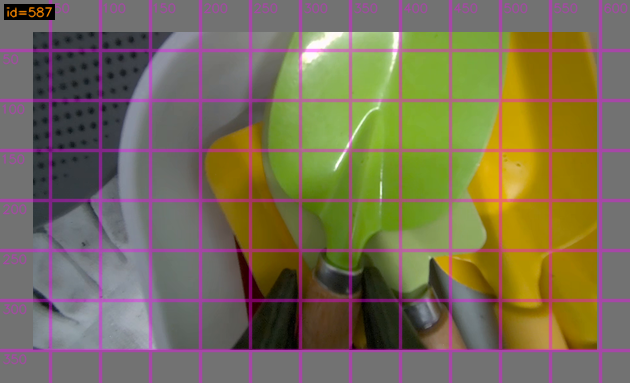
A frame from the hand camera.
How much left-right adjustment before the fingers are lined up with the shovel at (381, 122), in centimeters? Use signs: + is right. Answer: +1.8
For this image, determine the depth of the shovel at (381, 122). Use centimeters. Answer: 7.0
